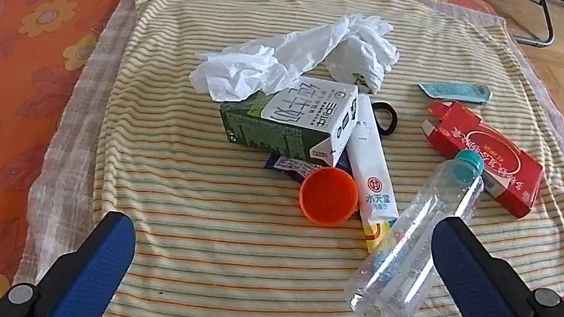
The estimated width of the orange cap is 5 cm.
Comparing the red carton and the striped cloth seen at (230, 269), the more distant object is the red carton.
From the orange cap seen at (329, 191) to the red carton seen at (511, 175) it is 20 cm.
